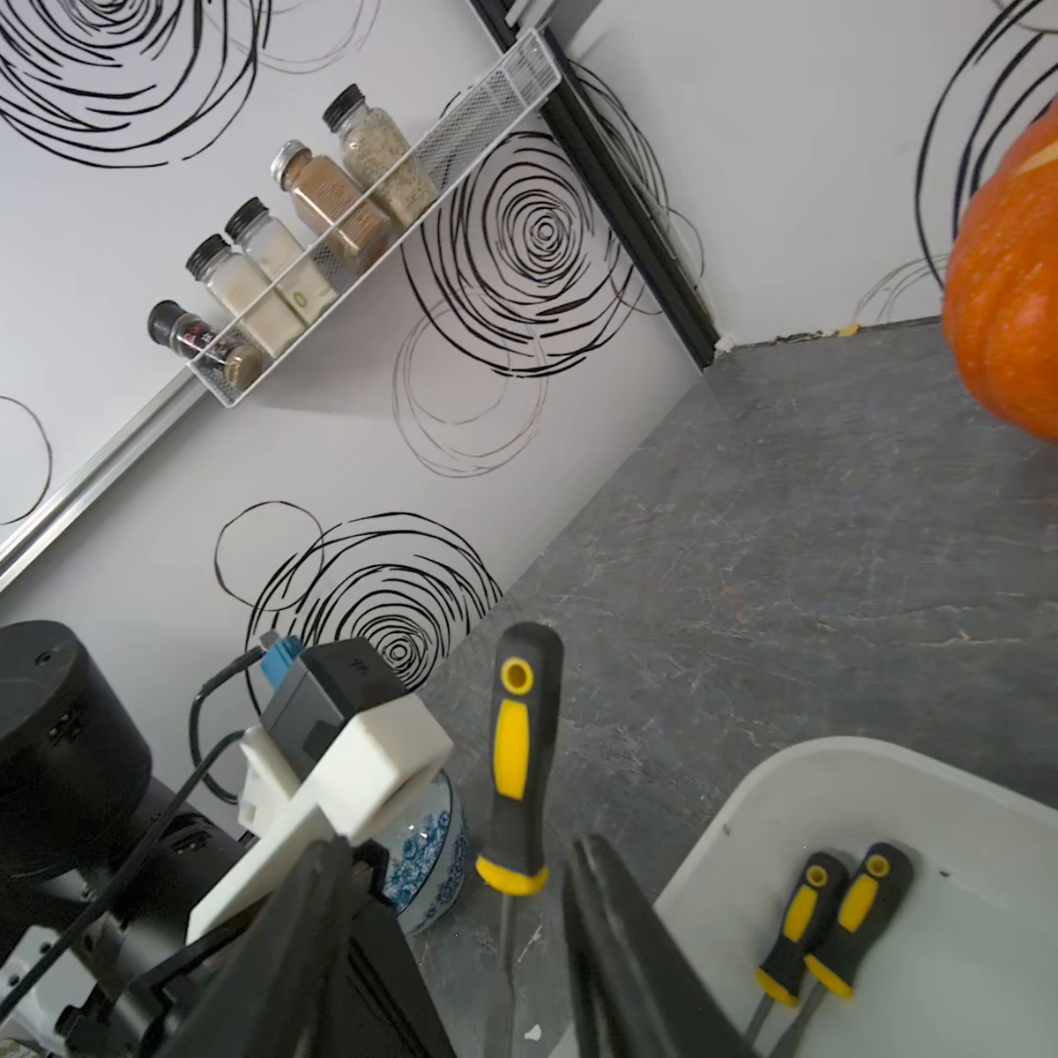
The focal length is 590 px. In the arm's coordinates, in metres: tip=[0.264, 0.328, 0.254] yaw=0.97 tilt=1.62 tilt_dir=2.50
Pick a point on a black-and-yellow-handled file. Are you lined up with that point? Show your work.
Black-and-yellow-handled file: pixel (527, 651)
Spot straight below the gripper: below the image
Error right in the image ~ 0.014 m
Error up in the image ~ 0.052 m
Image right, in the arm's axes = (cos(yaw), sin(yaw)) = (cos(0.97), sin(0.97)) = (0.565, 0.825)
Image up, in the arm's axes = (-sin(yaw), cos(yaw)) = (-0.825, 0.565)
Move = error right * image right + error up * image up = 0.014 * (0.565, 0.825) + 0.052 * (-0.825, 0.565) = (-0.035, 0.041) m
New position = tip + move = (0.264, 0.328) + (-0.035, 0.041) = (0.229, 0.369) m
Distance to move = sqrt((-0.035)**2 + 0.041**2) = 0.054 m
Lined up (within 0.02 m)? 0.054 >= 0.02, so no
